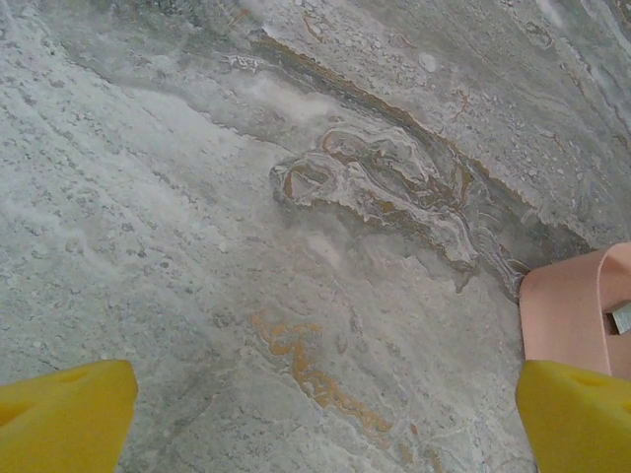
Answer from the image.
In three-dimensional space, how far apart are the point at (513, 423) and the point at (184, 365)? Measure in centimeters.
14.8 centimeters.

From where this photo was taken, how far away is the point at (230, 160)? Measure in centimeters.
15.0 centimeters.

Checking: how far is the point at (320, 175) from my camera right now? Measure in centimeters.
16.3 centimeters.

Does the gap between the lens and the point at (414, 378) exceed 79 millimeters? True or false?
True.

